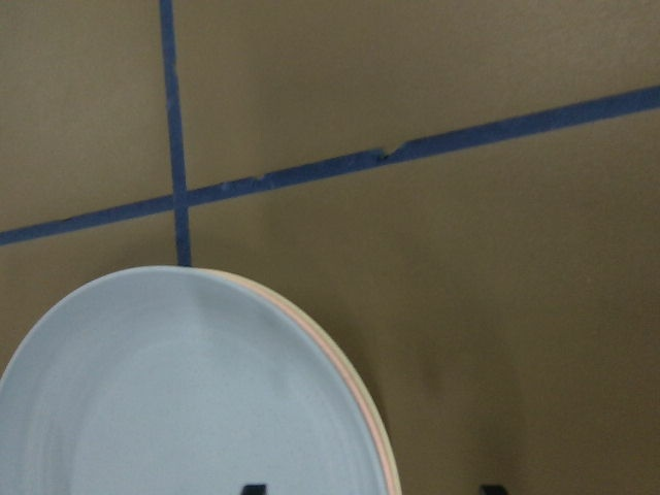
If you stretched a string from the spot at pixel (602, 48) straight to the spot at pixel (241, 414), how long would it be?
About 0.244 meters
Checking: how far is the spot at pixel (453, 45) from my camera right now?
About 0.237 meters
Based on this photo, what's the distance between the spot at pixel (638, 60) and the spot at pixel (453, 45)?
About 0.082 meters
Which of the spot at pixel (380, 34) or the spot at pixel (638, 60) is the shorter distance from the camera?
The spot at pixel (638, 60)
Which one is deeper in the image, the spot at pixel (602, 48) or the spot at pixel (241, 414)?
The spot at pixel (241, 414)
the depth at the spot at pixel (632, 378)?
About 0.199 meters
